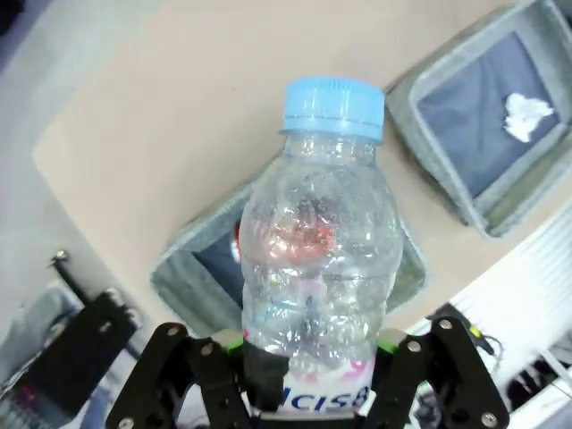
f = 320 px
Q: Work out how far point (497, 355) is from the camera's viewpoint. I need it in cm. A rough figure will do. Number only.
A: 65
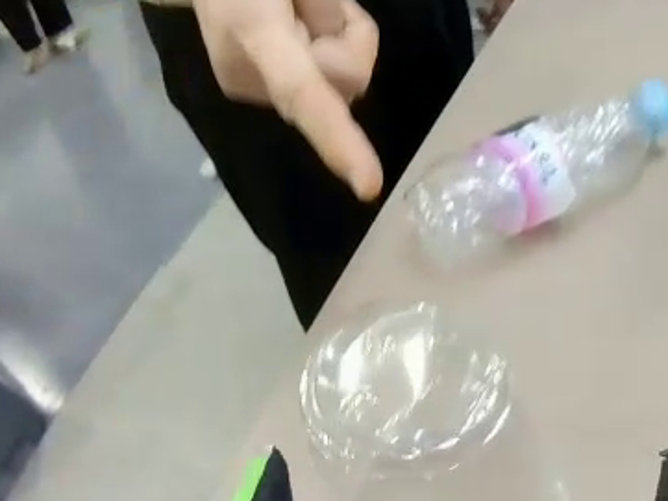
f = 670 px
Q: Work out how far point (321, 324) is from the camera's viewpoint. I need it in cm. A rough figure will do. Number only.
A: 34
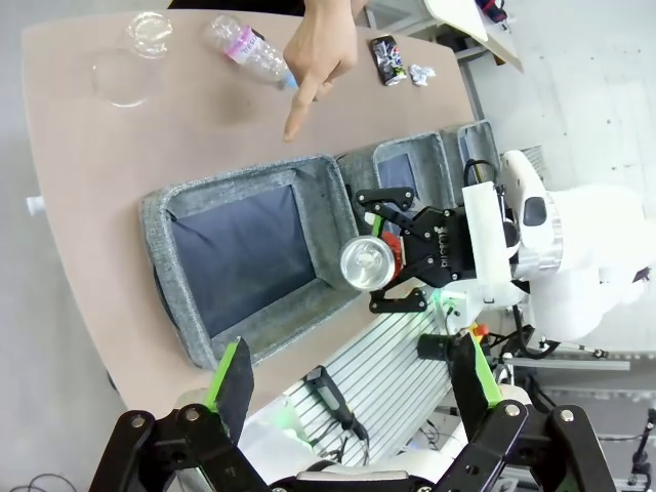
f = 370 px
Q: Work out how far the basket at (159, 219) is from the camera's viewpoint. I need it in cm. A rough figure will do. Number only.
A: 34
